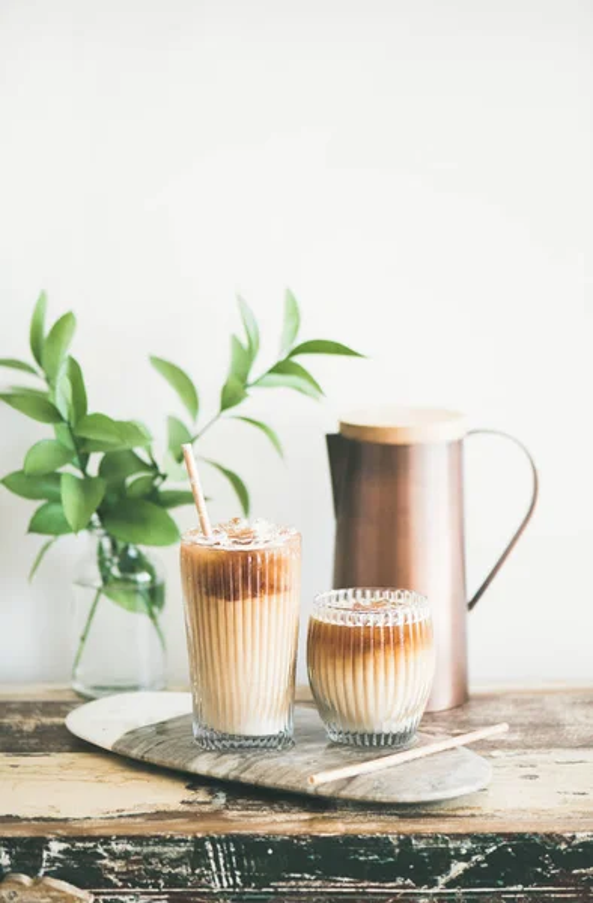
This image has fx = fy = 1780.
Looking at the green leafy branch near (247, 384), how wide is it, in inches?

5.2in.

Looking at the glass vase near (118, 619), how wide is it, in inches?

2.5in.

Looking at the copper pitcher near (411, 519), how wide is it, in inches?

5.7in.

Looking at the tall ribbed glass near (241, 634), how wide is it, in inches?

2.7in.

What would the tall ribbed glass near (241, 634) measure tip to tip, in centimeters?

14.5cm.

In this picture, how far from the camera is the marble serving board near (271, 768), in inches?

44.1in.

